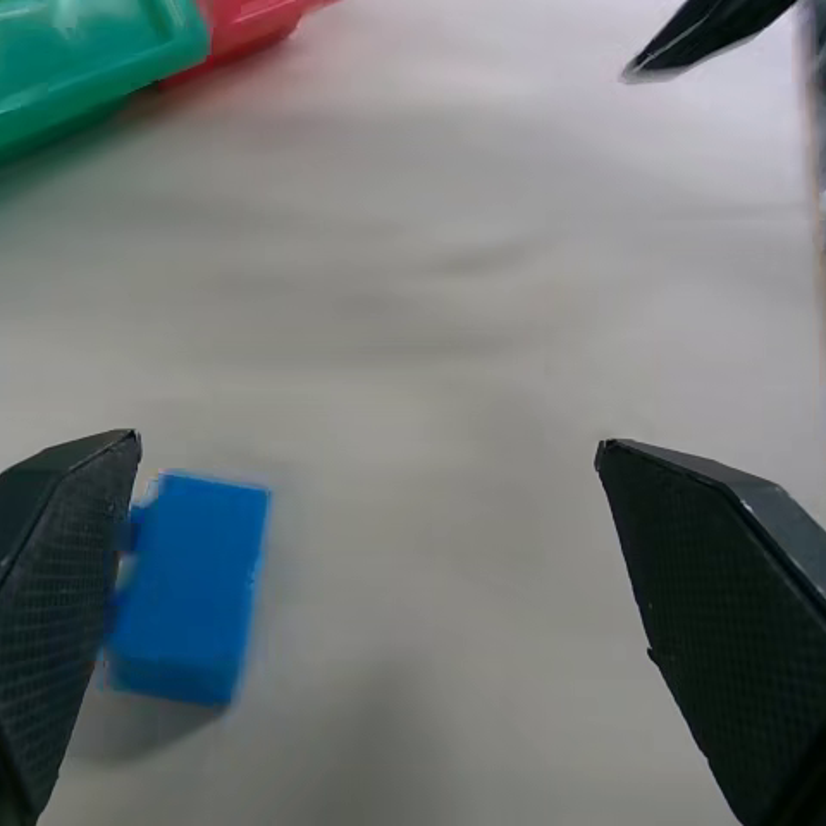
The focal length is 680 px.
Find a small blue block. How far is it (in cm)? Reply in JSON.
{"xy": [188, 601], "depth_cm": 10.4}
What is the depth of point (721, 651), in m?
0.070
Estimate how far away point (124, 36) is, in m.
0.188
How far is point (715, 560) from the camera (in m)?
0.072
